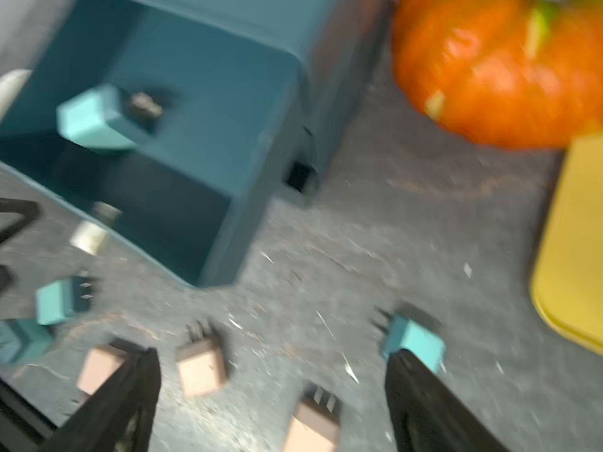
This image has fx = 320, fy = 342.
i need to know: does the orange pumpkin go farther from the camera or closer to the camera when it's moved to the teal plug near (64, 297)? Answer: farther
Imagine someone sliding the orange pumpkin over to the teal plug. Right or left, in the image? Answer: left
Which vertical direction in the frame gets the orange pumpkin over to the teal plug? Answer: down
